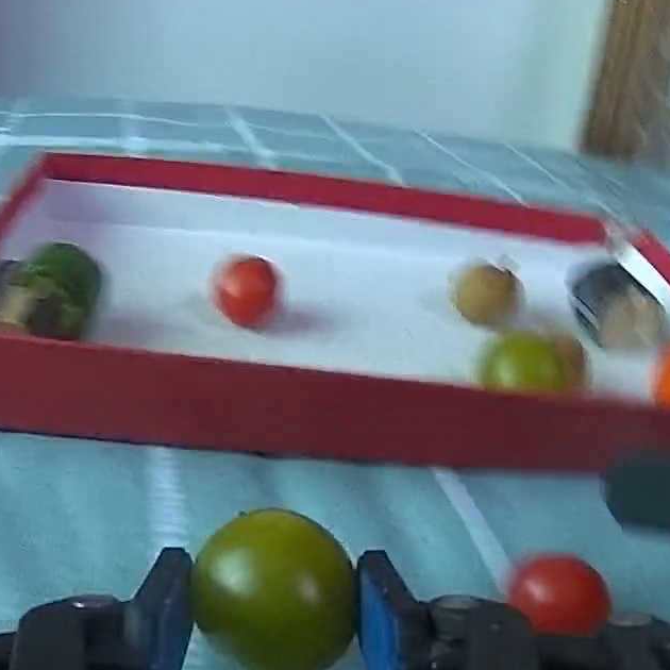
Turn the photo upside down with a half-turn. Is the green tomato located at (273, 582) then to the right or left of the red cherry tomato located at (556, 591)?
right

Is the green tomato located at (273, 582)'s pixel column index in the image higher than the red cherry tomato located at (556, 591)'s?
no

